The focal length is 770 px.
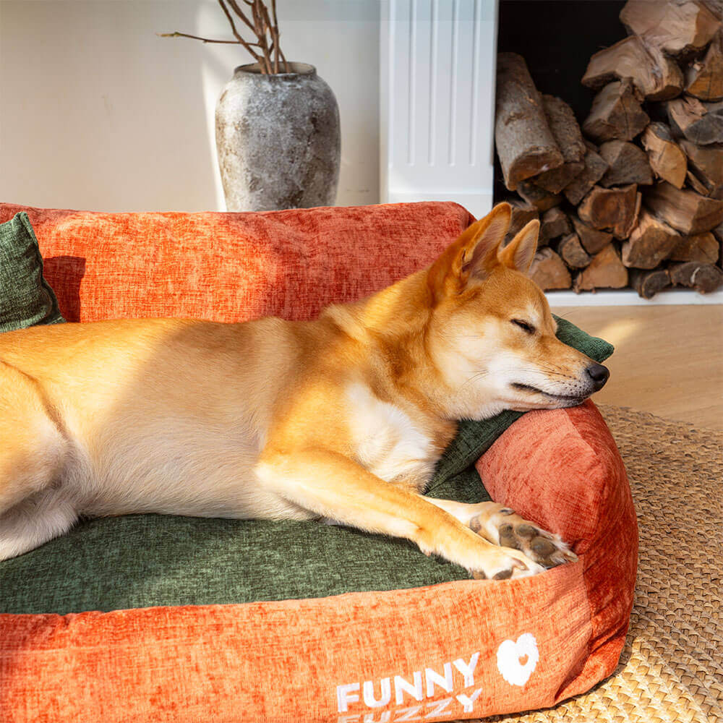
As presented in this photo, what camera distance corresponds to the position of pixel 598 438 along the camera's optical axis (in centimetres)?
175

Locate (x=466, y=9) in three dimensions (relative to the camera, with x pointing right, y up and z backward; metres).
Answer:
(0.53, 1.77, -3.88)

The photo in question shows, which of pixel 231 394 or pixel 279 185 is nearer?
pixel 231 394

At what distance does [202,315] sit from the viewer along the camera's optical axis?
7.49 ft

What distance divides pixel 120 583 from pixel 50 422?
1.34 ft

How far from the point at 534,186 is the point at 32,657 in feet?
11.3

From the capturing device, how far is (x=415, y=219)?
2.47 meters

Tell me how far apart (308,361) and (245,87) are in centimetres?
225

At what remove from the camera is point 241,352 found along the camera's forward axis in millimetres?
1905

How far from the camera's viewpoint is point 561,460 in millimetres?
1708

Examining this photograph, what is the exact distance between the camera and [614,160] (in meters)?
4.09

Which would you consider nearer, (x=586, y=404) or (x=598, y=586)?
(x=598, y=586)

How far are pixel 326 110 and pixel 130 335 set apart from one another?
7.08 feet

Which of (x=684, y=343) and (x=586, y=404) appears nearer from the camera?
(x=586, y=404)

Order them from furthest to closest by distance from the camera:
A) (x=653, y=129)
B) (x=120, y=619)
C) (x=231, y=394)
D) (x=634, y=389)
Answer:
1. (x=653, y=129)
2. (x=634, y=389)
3. (x=231, y=394)
4. (x=120, y=619)

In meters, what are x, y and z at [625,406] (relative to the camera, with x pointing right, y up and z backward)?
(1.12, -0.19, -3.26)

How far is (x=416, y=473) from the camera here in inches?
75.3

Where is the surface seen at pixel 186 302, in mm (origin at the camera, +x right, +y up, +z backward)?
(-519, 174, -2279)

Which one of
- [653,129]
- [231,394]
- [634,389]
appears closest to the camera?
[231,394]

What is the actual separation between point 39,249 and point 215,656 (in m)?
1.35

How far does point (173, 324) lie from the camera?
1.95m

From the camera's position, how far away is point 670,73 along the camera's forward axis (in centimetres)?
390

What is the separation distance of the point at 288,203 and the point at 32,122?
1.66 metres
